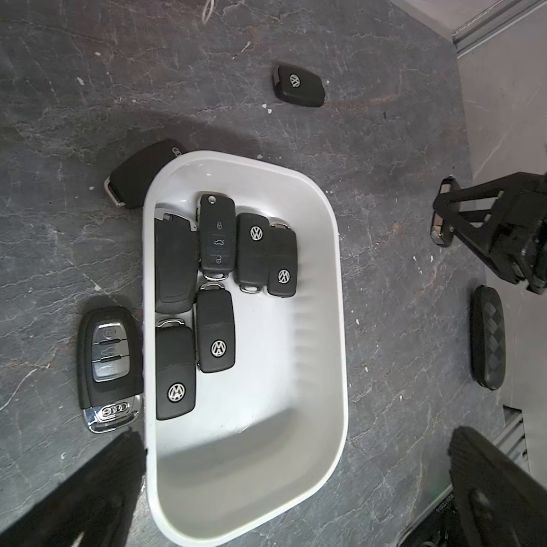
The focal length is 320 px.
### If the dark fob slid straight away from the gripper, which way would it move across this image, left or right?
Left

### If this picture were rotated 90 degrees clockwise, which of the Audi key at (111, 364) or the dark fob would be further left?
The Audi key

